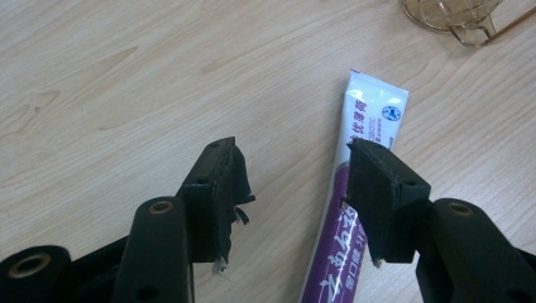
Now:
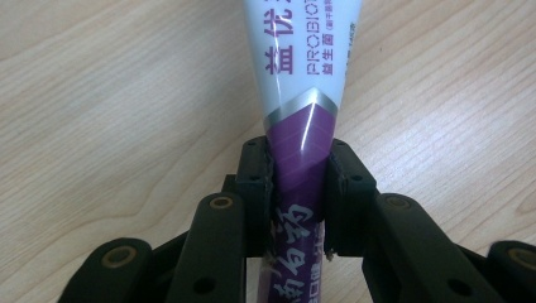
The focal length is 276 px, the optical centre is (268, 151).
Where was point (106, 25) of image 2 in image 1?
[186, 105]
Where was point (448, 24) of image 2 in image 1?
[422, 104]
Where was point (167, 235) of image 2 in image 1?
hidden
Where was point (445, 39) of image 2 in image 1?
[422, 114]
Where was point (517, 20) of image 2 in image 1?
[472, 102]
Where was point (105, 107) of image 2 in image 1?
[177, 158]
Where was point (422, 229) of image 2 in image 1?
on the gripper
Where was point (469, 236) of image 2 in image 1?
hidden
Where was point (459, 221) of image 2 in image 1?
hidden
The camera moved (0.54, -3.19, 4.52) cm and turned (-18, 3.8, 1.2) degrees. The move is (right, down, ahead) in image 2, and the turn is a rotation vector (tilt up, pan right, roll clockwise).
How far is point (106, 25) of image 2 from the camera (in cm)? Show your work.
In image 1: (186, 105)
Lens distortion: small
With the camera's turn undone = (186, 105) rotated by (18, -3.8, -1.2) degrees = (153, 7)
Shift in x = 153 - 106 = 47 px
Pixels from centre = 153 - 268 = -115 px
Depth = (focal length * move right - pixels from centre * move ahead) / shift = (276 * 0.54 - (-115) * 4.52) / 47 = (149.04 - (-519.8)) / 47 = 668.84 / 47 = 14.2 cm
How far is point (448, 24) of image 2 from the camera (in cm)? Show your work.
In image 1: (422, 104)
Lens distortion: small
With the camera's turn undone = (422, 104) rotated by (18, -3.8, -1.2) degrees = (412, 7)
Shift in x = 412 - 448 = -36 px
Pixels from centre = 412 - 268 = 144 px
Depth = (focal length * move right - pixels from centre * move ahead) / shift = (276 * 0.54 - 144 * 4.52) / (-36) = (149.04 - 650.88) / (-36) = -501.84 / (-36) = 13.9 cm
